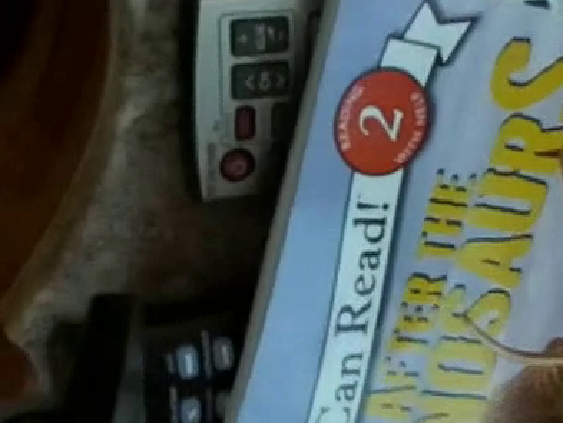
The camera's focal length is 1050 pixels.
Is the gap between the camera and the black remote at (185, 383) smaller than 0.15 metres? no
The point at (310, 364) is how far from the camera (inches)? 10.1 inches or so.
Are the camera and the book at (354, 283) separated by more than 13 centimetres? yes
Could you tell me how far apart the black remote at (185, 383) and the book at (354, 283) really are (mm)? Somewhere around 47 millimetres.
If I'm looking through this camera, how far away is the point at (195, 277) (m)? About 0.269 metres.
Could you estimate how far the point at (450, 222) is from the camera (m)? Estimated at 0.263 metres.
